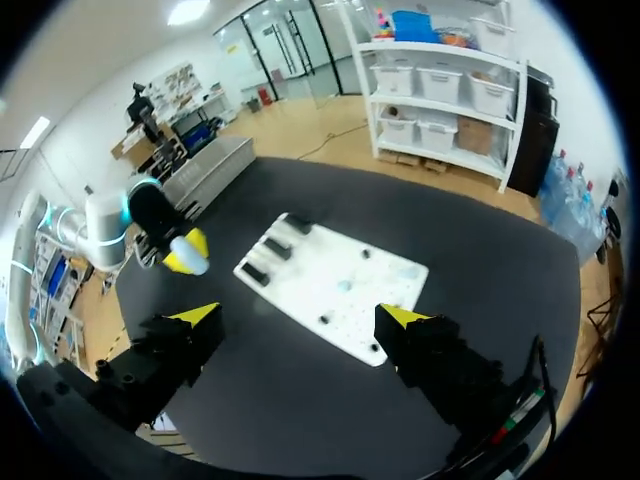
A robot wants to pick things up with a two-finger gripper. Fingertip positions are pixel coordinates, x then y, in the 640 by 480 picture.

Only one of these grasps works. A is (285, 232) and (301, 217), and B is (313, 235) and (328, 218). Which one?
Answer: A

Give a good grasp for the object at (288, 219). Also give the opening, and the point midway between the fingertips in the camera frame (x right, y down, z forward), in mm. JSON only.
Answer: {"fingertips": [[282, 223], [320, 233]], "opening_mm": 88, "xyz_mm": [-13, -10, 394]}

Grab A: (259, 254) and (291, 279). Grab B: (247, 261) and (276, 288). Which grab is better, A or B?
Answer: B

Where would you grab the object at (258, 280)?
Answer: [[250, 285], [265, 267]]

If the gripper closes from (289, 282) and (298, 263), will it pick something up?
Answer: No

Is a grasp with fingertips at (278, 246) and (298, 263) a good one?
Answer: No

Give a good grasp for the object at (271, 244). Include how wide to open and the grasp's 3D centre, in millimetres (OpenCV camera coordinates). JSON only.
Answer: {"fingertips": [[273, 260], [287, 243]], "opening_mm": 41, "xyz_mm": [-47, 32, 370]}

